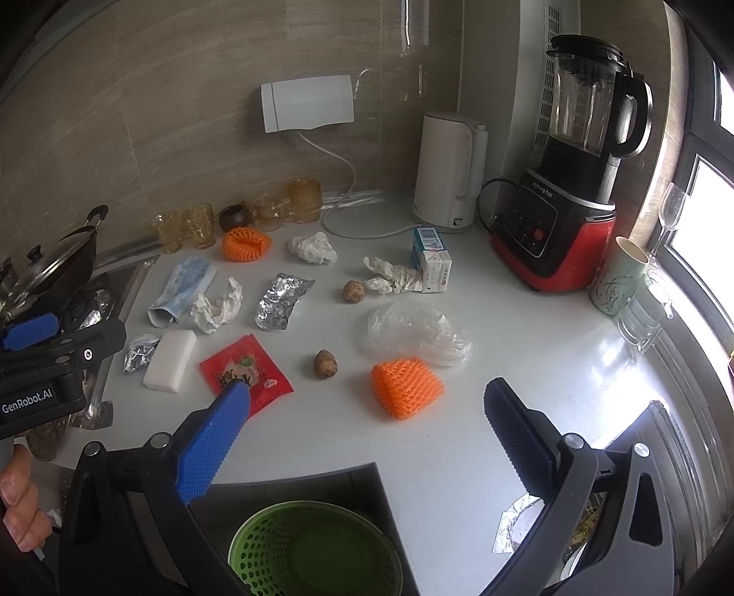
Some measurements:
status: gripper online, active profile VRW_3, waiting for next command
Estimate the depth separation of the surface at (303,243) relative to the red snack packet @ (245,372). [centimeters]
15.1
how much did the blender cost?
i can't tell what it cost from a photo.
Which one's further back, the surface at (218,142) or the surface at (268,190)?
surface at (268,190)
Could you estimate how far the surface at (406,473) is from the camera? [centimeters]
25.9
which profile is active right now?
it's VRW_3
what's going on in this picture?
it's a kitchen counter scattered with crumpled tissues, foil, plastic and packaging, with a blender, a white kettle and some glasses towards the back and black gripper parts in the foreground.
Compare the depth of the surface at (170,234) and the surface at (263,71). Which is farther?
surface at (170,234)
